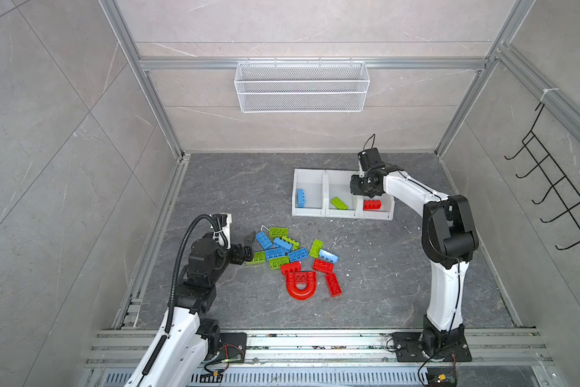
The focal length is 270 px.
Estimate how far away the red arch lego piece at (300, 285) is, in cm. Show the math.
Endpoints: (286, 285), (315, 285)
Real size: about 9.1 cm
Size in pixels = 315 - 286 = 29 px
Depth = focal length * real size / size in pixels = 270 * 9.1 / 29 = 84.7 cm
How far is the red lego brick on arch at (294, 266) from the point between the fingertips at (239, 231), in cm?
21.3
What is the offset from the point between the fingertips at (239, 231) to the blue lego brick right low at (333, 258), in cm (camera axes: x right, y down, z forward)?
29.3, 10.0, 6.1
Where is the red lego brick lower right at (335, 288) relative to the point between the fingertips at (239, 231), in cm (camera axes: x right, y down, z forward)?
29.1, 17.6, 1.3
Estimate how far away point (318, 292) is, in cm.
84.7
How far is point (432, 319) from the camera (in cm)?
65.9
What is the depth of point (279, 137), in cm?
120.8
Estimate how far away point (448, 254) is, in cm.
55.3
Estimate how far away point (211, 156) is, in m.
1.224
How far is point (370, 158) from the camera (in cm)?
82.3
